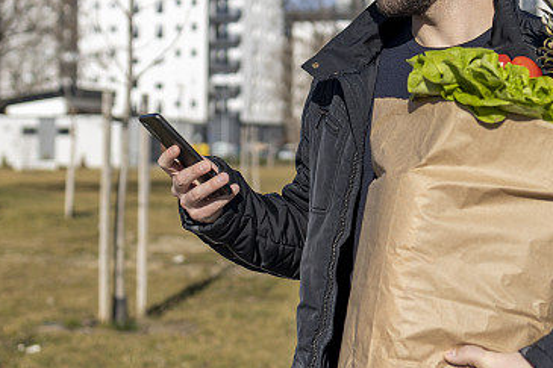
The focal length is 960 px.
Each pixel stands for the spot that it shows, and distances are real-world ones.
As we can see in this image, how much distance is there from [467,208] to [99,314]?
29.7 feet

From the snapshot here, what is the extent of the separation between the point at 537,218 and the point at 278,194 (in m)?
1.15

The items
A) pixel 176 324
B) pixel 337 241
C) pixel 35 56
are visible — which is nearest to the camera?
pixel 337 241

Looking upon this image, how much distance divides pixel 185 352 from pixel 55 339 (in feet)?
4.32

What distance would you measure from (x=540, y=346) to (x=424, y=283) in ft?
0.74

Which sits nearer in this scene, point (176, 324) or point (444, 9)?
point (444, 9)

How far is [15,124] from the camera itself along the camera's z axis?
62495 mm

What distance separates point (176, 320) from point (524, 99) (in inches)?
363

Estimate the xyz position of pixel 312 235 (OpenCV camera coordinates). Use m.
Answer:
(0.09, 0.12, 2.23)

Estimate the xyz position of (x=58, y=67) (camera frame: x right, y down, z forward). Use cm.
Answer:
(-904, -488, 4068)

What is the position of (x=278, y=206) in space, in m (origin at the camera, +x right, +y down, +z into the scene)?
(0.01, 0.06, 2.55)

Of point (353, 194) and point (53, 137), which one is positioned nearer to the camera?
point (353, 194)

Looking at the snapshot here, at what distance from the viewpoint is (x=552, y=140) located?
5.30ft

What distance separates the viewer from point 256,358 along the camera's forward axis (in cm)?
892

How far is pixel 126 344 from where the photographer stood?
30.5 feet

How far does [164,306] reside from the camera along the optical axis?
37.4 feet

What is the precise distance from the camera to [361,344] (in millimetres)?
1765

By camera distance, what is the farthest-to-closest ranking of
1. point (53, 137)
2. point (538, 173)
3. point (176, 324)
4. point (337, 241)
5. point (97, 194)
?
point (53, 137) → point (97, 194) → point (176, 324) → point (337, 241) → point (538, 173)

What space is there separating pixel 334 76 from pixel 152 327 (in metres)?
8.10

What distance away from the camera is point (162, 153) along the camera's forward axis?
7.25ft

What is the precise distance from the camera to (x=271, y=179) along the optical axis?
41.0 metres

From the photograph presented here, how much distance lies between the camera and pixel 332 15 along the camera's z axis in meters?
38.0

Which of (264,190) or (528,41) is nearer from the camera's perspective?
(528,41)
